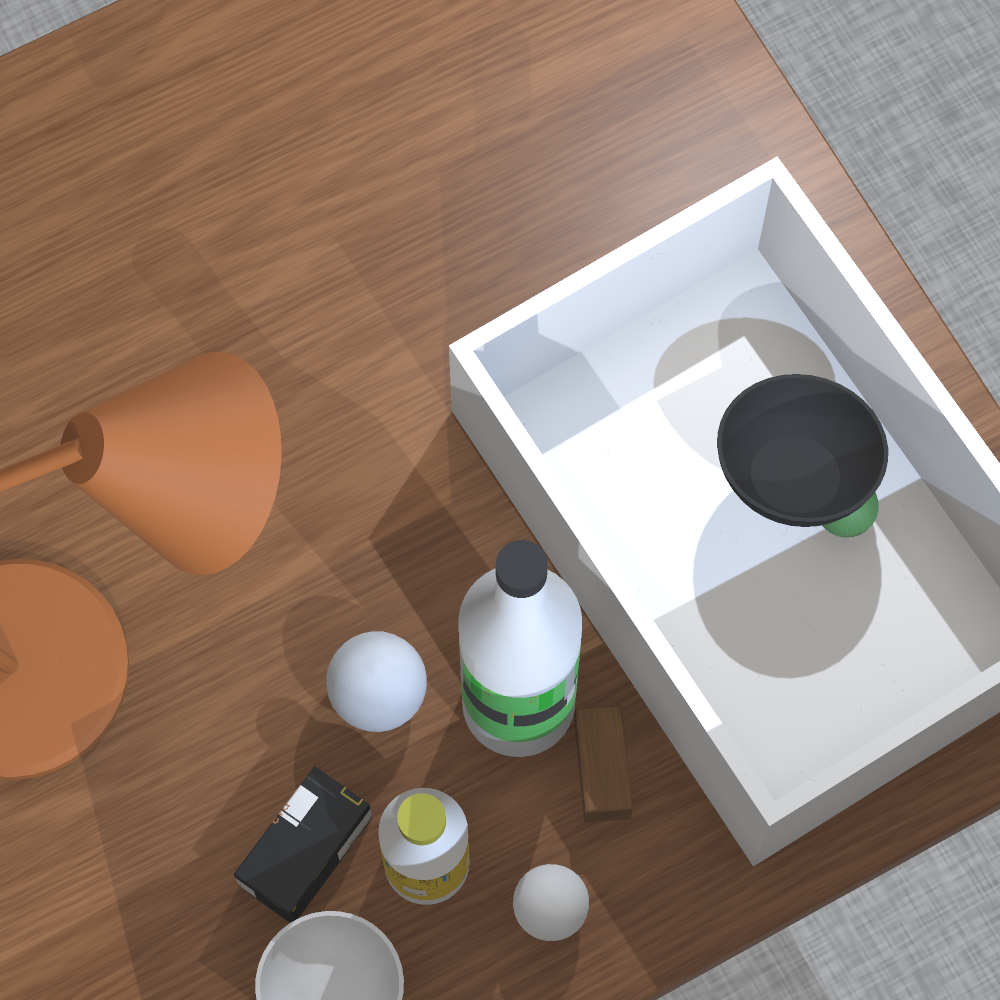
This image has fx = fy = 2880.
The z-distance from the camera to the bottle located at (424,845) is one hundred seventy-nine centimetres.
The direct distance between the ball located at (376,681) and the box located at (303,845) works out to twelve centimetres.
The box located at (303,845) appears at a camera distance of one hundred eighty-seven centimetres.
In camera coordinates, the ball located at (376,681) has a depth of one hundred eighty-eight centimetres.
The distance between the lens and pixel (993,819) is two hundred eighty-seven centimetres.
